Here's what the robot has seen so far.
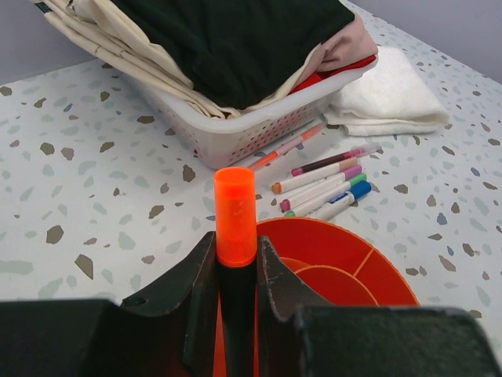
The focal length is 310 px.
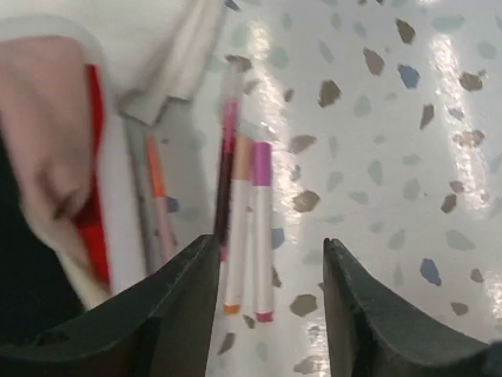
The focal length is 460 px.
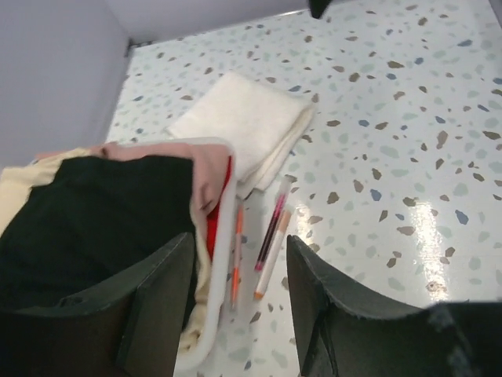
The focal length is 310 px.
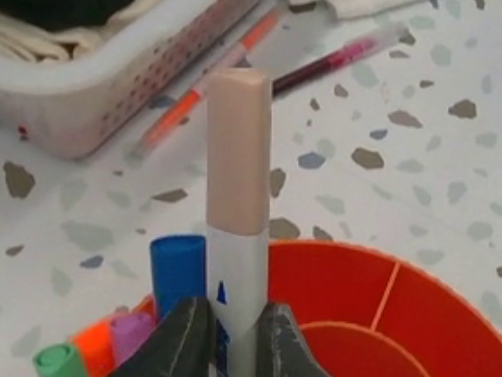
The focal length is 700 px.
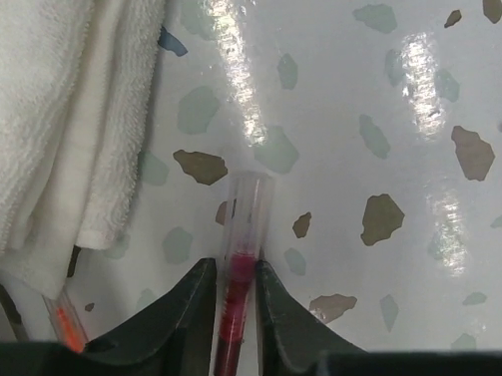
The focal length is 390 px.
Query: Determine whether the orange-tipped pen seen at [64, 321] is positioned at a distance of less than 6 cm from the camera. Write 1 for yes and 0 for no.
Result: 0
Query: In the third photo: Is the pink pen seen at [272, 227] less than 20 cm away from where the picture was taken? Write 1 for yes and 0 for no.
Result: 0
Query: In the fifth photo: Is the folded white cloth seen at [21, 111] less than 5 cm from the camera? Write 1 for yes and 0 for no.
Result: 0
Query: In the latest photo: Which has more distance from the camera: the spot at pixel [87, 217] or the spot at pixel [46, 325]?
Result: the spot at pixel [46, 325]
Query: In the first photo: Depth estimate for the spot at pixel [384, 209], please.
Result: 35.8 cm
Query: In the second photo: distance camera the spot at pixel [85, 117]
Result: 22.2 cm
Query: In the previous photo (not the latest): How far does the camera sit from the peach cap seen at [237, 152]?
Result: 13.5 cm
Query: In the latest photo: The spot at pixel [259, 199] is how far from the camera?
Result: 14.5 cm
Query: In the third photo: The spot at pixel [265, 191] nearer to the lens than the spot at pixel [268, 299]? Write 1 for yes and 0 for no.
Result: 0
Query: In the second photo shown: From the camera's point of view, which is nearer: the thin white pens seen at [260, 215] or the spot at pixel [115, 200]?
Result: the spot at pixel [115, 200]
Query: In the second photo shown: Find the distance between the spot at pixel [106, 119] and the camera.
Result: 23.4 cm
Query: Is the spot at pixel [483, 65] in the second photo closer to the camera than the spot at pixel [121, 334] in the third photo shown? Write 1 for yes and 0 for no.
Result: 0
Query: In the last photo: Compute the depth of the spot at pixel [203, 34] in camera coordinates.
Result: 13.7 cm
